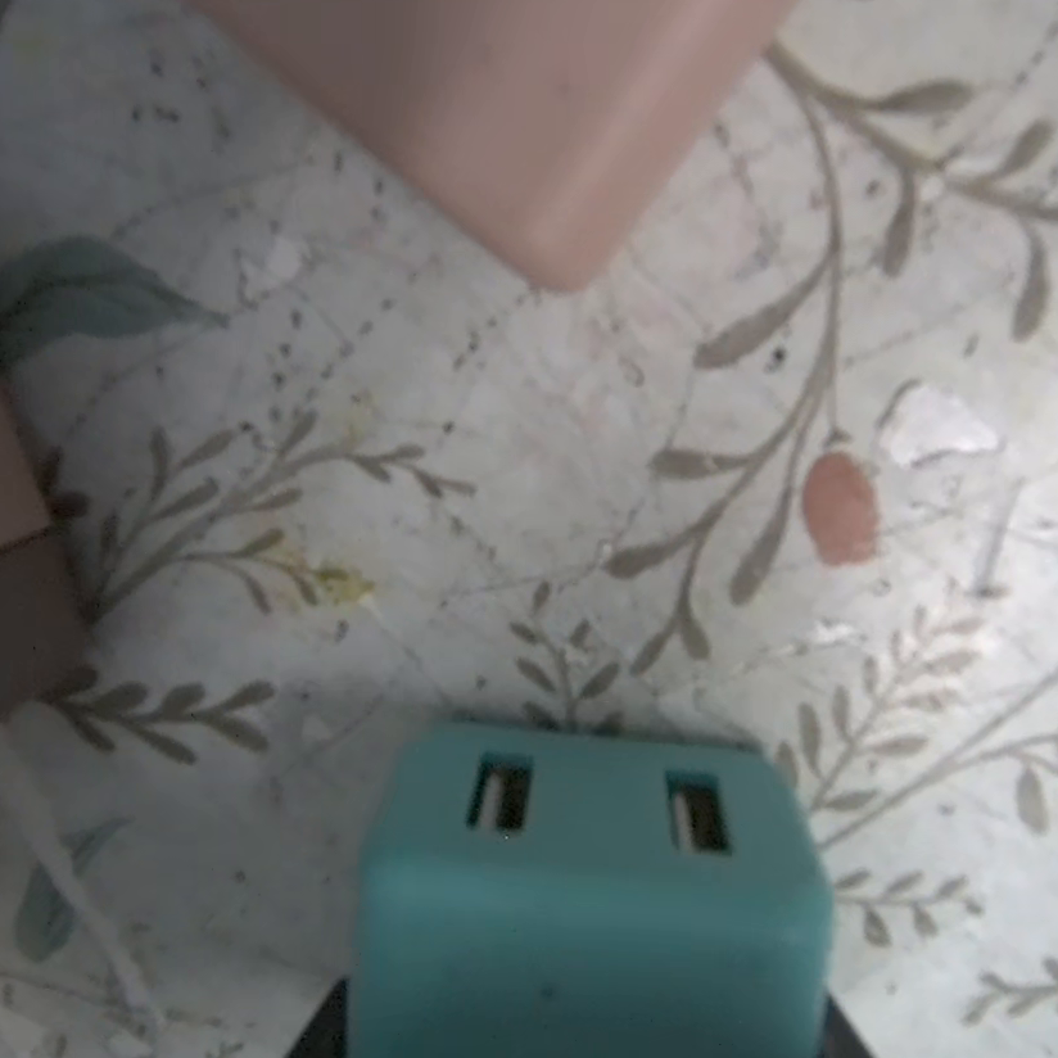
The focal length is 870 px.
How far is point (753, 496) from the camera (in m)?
0.085
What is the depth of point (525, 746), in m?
0.088
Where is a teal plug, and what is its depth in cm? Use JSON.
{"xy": [582, 890], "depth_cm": 7.1}
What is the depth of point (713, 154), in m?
0.077
